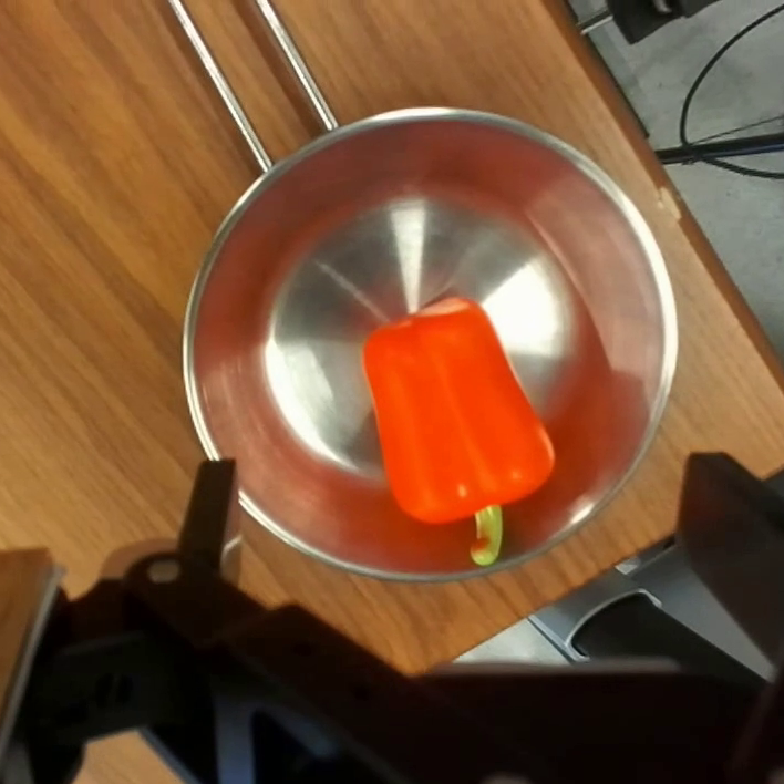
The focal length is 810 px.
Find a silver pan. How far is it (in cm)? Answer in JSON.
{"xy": [236, 364], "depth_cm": 25.1}
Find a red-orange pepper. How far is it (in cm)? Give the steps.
Position in the image: (457, 414)
Edges: (397, 322), (503, 529)
Size in pixels = √((503 - 397)² + (529 - 322)²) = 233 px
Physical size ≈ 6.9 cm
Depth = focal length × physical size / size in pixels = 810 × 6.9 / 233 = 24.0 cm
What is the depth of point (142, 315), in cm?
26.3
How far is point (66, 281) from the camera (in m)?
0.261
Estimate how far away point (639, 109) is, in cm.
93.1
